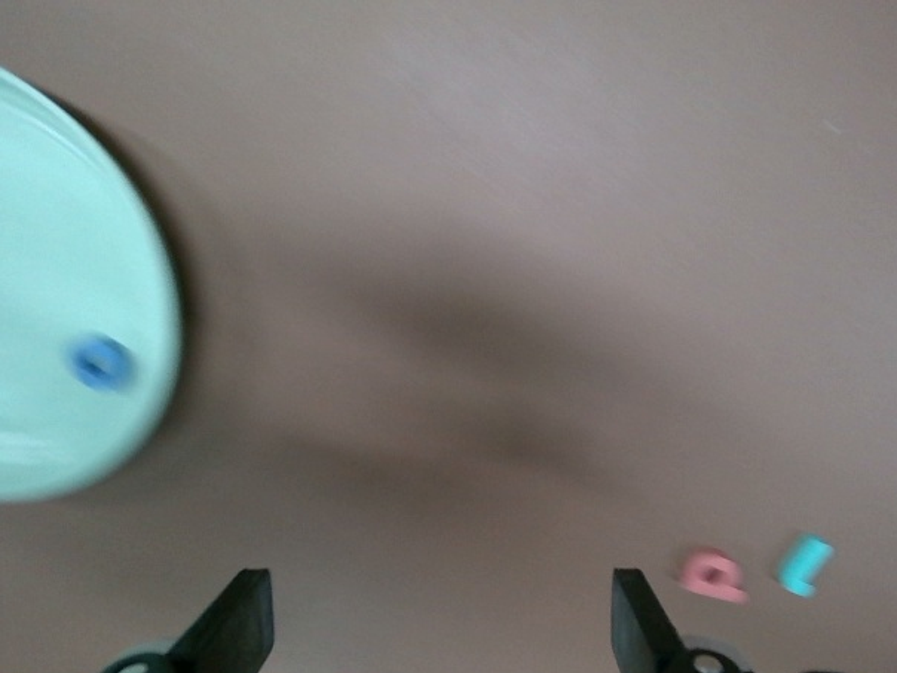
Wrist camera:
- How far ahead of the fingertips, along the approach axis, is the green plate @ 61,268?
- About 0.107 m along the axis.
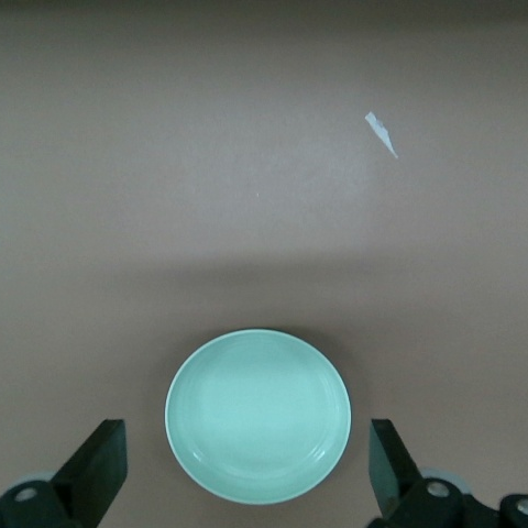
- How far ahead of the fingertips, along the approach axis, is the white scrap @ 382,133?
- About 0.291 m along the axis.
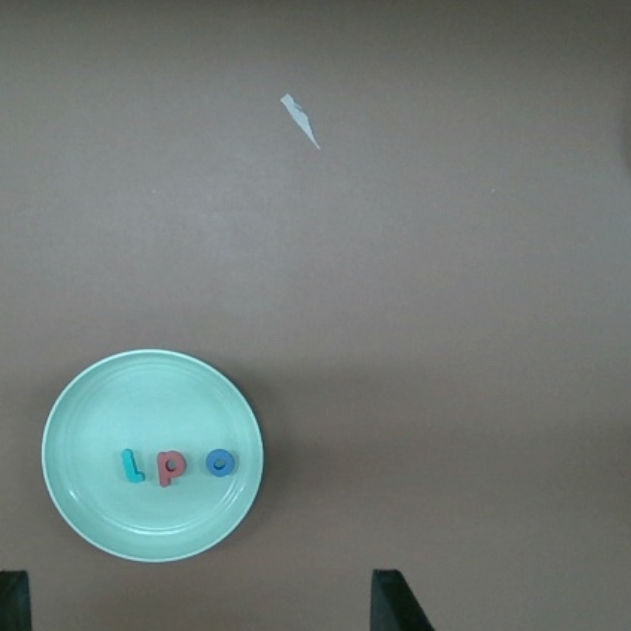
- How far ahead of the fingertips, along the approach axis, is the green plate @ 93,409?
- About 0.364 m along the axis.
